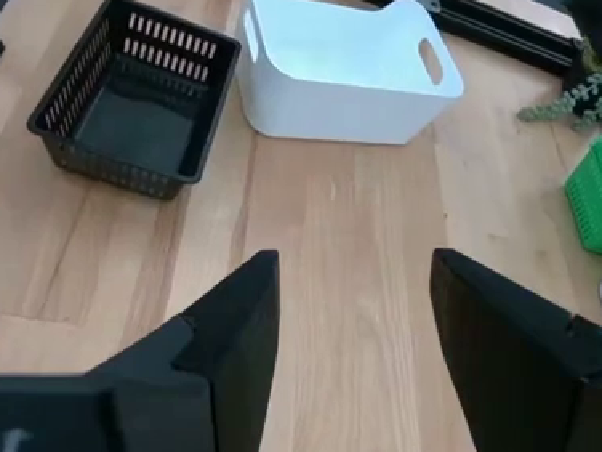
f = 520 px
fingers to the black basket at (x=127, y=114) forward along the tool axis = 31 cm
the black basket at (x=127, y=114) side relative to gripper (left/right) = left
